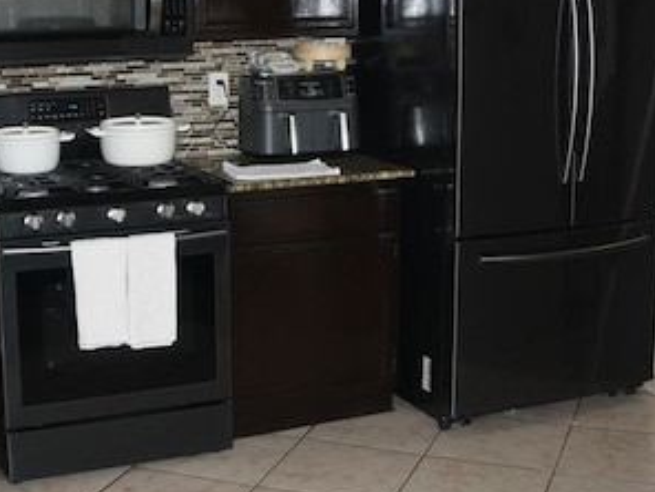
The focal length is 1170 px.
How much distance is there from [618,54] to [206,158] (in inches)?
59.5

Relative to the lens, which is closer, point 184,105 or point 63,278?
point 63,278

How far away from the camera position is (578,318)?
13.9 feet

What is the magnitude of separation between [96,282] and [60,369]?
30cm

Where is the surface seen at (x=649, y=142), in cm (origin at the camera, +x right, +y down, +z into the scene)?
(115, -37, 427)

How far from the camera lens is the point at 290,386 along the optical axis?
4064 millimetres

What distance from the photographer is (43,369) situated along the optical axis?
11.8ft

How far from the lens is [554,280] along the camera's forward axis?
4.16 m

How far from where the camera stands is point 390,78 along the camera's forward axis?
4224 mm

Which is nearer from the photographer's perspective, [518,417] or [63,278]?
[63,278]

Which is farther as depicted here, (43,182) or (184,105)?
(184,105)

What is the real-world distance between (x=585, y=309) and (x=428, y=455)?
816 millimetres

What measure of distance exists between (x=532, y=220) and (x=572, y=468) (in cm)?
83

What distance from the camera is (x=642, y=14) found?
4159 millimetres

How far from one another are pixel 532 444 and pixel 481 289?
54 centimetres

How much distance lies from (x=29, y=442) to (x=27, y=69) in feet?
4.31

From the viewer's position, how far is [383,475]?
12.4 ft

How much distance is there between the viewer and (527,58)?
3.95 metres

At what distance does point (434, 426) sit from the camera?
4164 mm

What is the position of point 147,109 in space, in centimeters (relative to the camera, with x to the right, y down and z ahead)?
(-66, -50, 421)

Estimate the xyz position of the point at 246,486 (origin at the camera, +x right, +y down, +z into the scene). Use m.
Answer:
(-0.25, 0.74, 3.67)
